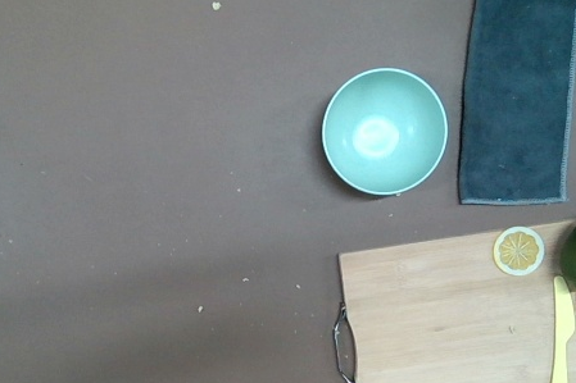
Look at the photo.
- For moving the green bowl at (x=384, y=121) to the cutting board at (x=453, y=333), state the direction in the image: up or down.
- down
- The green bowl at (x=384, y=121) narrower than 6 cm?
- nope
